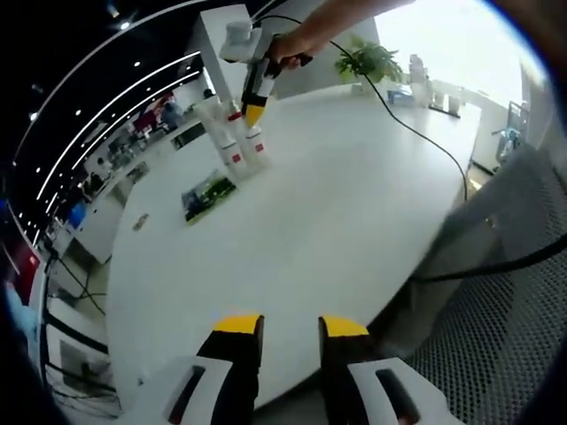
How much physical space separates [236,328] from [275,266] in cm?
12.6

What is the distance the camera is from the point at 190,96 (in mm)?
4029

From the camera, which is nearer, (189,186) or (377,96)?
(189,186)

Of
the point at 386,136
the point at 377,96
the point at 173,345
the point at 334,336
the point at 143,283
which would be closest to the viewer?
the point at 334,336

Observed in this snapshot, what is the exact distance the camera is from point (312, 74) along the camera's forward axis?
2.142 m

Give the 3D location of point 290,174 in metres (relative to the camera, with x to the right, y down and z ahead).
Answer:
(-0.003, -0.103, 0.333)

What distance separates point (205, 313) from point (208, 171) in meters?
0.394

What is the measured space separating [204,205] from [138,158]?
2692 mm

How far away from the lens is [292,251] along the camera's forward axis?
8.68 inches

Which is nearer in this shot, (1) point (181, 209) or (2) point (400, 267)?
(2) point (400, 267)

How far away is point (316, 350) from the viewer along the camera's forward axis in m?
0.143

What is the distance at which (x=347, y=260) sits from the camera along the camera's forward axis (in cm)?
19.5

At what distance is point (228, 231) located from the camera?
0.899ft

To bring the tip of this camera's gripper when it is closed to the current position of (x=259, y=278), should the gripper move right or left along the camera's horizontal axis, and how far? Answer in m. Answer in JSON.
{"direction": "left", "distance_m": 0.035}

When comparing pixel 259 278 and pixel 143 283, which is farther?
pixel 143 283

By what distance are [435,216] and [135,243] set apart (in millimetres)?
602

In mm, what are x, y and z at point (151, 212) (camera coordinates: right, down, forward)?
(-392, -51, 417)

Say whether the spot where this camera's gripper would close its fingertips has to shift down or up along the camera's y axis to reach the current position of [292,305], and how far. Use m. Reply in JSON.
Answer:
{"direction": "down", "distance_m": 0.024}

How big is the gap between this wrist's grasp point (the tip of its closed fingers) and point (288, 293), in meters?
0.065

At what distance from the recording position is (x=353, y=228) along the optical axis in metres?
0.220

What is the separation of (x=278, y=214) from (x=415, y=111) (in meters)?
0.697

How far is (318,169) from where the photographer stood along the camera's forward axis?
1.060 ft

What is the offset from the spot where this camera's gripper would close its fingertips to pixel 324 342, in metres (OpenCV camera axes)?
(0.019, 0.006, -0.042)

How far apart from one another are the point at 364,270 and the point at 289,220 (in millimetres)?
121

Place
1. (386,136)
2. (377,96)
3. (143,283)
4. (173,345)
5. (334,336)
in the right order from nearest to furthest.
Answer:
1. (334,336)
2. (173,345)
3. (143,283)
4. (386,136)
5. (377,96)

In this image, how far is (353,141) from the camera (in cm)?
37.3

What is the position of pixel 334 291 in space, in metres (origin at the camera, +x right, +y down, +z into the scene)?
(0.042, 0.060, 0.176)
